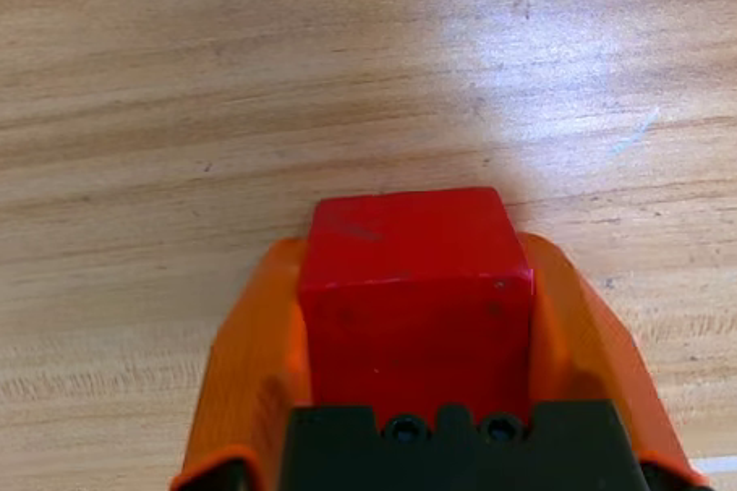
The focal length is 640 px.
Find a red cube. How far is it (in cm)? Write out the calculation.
Location: (413, 298)
Opposite edges: (300, 305), (533, 308)
Apparent size = √((533 − 300)² + (308 − 305)²) = 233 px
Real size ≈ 4.0 cm
Depth = focal length × real size ÷ apparent size = 640 × 4.0 ÷ 233 = 11.0 cm
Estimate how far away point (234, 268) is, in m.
0.153
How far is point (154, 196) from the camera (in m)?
0.145
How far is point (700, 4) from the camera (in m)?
0.126
